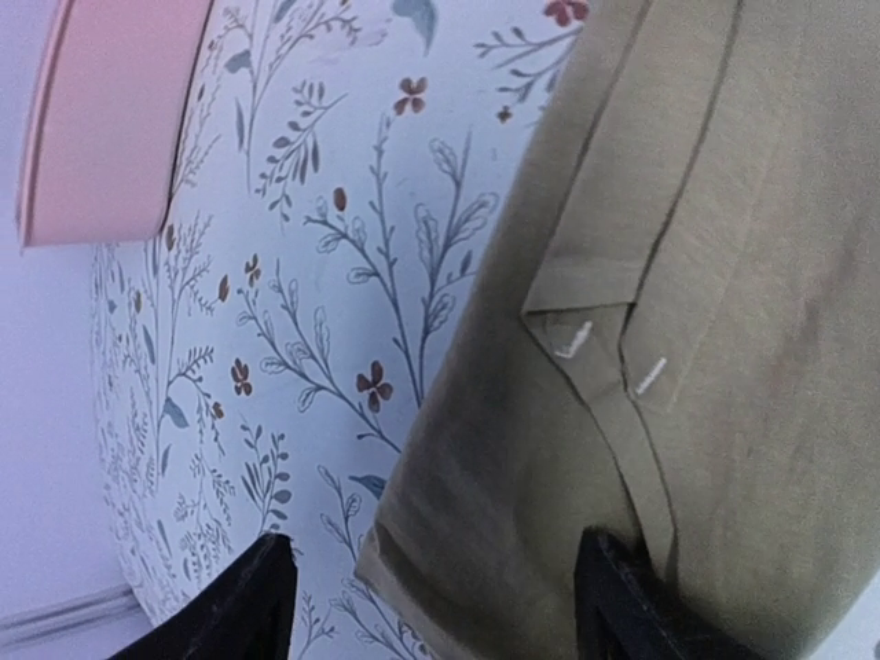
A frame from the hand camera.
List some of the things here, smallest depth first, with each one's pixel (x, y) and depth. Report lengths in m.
- olive green cloth garment: [667, 337], 0.076 m
- white floral tablecloth: [345, 171], 0.137 m
- pink box: [110, 95], 0.173 m

